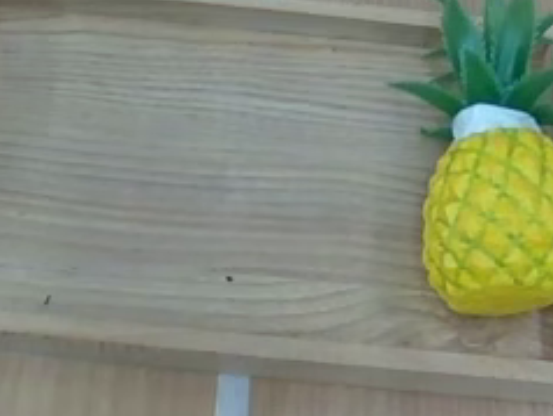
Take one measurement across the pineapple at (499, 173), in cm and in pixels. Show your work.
Physical size ≈ 10.9 cm
Opposite edges: (482, 23), (516, 311)
Size in pixels = √((516 - 482)² + (311 - 23)²) = 290 px
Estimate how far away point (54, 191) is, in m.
0.357
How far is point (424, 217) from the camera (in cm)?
32.7
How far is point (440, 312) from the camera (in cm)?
34.3
